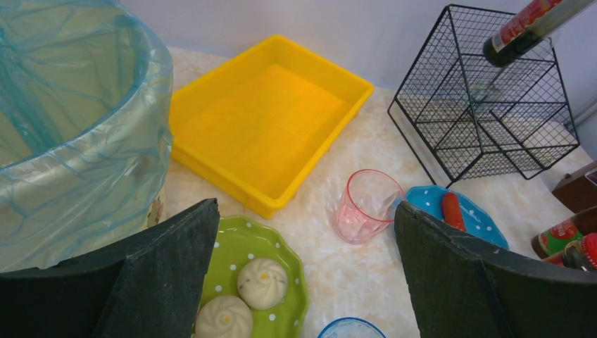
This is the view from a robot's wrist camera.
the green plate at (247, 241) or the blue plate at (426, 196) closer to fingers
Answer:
Looks like the green plate.
